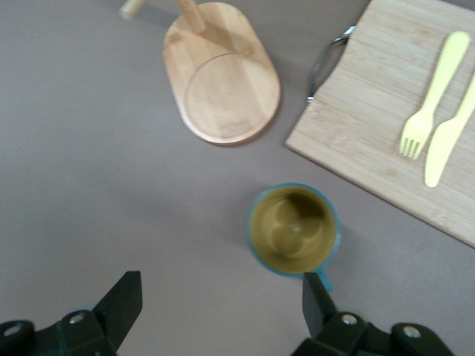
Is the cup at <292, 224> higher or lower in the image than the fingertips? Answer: higher
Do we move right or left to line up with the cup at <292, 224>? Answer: right
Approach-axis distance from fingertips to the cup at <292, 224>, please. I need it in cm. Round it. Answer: 15 cm
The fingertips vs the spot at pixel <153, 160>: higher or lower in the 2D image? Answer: lower
